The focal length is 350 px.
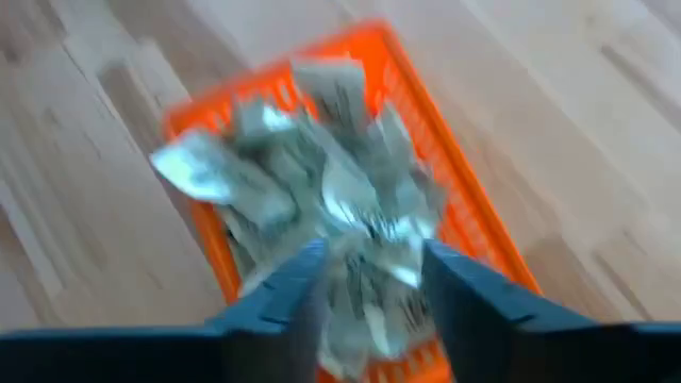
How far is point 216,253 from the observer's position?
0.145m

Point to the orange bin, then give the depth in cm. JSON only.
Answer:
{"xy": [467, 230], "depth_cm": 15.6}

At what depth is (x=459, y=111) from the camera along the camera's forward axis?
0.212 meters

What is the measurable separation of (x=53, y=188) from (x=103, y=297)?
0.257 feet

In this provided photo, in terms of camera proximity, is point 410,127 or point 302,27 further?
point 302,27

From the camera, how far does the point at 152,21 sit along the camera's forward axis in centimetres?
23.8

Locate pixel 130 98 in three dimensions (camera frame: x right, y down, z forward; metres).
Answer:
(-0.142, -0.063, 0.227)

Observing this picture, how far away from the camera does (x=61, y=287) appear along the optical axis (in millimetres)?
203

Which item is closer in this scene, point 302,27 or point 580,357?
point 580,357

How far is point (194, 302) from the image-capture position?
19.7cm

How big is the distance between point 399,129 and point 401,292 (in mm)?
69

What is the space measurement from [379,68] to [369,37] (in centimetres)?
1.7

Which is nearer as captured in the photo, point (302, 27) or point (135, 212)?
point (135, 212)

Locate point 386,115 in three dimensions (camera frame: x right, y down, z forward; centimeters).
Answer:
(1.8, -3.4, 15.0)

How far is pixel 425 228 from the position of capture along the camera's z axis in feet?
0.471

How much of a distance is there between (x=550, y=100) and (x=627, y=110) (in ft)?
0.147

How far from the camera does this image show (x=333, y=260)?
0.469 feet

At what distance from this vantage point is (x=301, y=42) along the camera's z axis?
22.8 centimetres
